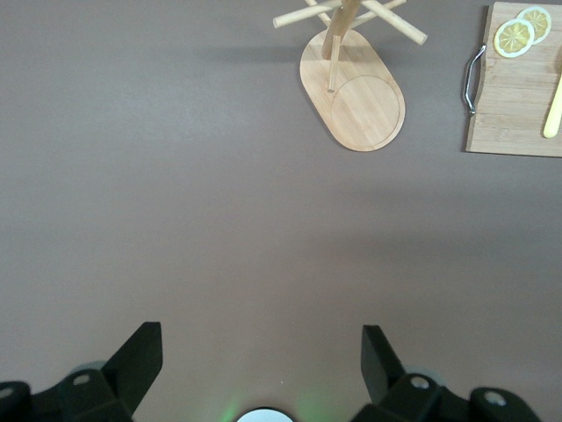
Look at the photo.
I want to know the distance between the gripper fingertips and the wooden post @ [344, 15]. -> 36.5 centimetres
